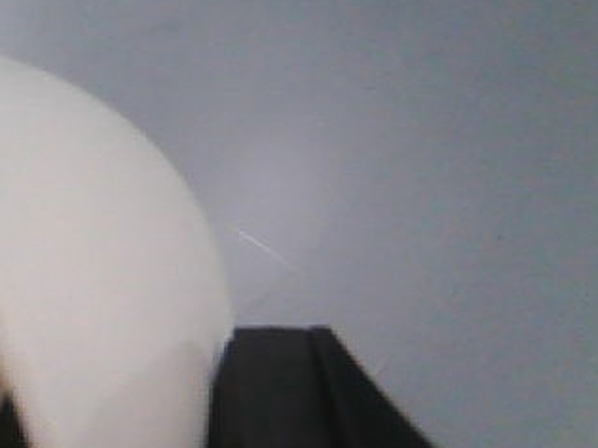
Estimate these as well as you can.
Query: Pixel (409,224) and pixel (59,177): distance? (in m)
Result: 1.37 m.
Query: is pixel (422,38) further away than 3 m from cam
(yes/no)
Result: No.
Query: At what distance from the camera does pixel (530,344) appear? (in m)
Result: 1.33 m.
